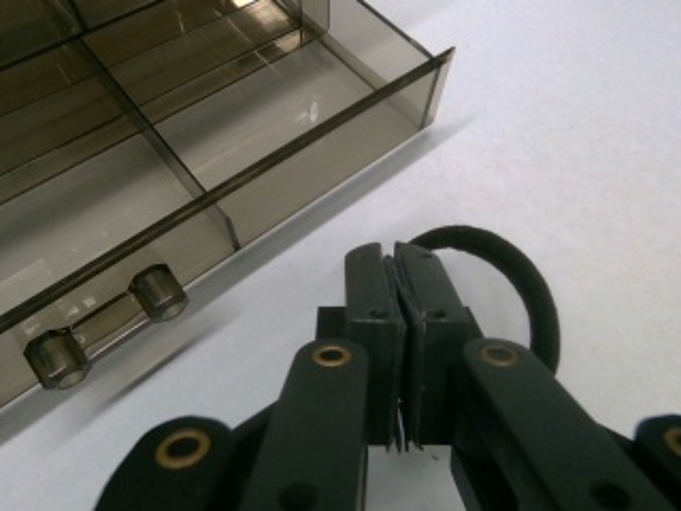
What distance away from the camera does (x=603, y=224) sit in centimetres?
14.5

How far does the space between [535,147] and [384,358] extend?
4.44 inches

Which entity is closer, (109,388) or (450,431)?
(450,431)

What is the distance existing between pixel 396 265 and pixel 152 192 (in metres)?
0.086

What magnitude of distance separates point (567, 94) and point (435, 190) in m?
0.070

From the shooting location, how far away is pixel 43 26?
0.360 ft

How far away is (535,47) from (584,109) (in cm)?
3.4

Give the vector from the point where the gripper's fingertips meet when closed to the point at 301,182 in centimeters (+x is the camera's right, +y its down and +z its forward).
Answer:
(-2.0, -2.7, 1.2)

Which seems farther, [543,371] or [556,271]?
[556,271]

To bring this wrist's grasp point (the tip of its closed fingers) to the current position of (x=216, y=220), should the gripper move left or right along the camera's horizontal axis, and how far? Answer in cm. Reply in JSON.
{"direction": "left", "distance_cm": 4.0}

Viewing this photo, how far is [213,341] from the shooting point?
0.123m

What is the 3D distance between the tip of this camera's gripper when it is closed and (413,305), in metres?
0.032

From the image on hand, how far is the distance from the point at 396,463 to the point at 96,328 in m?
0.077

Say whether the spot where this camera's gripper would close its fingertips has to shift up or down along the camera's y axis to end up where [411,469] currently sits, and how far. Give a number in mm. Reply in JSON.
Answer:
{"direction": "down", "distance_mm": 44}

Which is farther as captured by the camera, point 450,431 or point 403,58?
point 403,58

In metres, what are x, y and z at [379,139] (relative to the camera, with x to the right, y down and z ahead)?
(0.012, -0.035, 0.140)

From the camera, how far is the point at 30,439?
0.111 m

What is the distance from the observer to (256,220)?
125 millimetres

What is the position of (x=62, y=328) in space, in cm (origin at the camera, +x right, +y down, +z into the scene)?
(-6.1, 1.6, 10.0)

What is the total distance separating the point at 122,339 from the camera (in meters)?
0.106

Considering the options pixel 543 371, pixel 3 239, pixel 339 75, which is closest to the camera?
pixel 543 371

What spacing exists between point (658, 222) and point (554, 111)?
0.171ft

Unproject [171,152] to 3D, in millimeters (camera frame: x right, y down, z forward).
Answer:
(-52, -32, 142)

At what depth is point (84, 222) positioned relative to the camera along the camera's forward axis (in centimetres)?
13.7

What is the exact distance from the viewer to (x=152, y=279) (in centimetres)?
10.5

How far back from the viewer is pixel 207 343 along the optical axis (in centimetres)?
12.3

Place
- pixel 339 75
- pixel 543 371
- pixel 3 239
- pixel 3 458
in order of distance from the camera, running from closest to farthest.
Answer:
1. pixel 543 371
2. pixel 3 458
3. pixel 3 239
4. pixel 339 75
